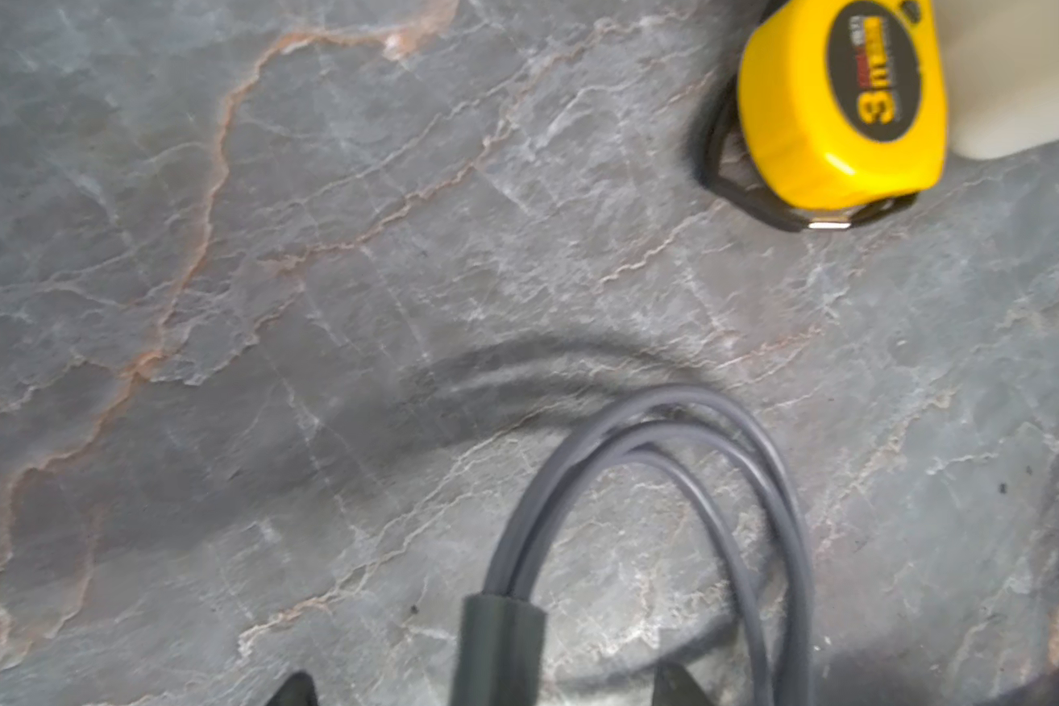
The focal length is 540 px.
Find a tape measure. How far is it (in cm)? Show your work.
Position in the image: (836, 97)
Edge pixels: (726, 94), (944, 94)
Size in pixels = 944 − 726 = 218 px
Real size ≈ 5.8 cm
Depth = focal length × real size / size in pixels = 540 × 5.8 / 218 = 14.4 cm
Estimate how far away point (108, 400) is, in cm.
12.4
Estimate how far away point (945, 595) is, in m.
0.181
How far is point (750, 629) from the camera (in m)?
0.163
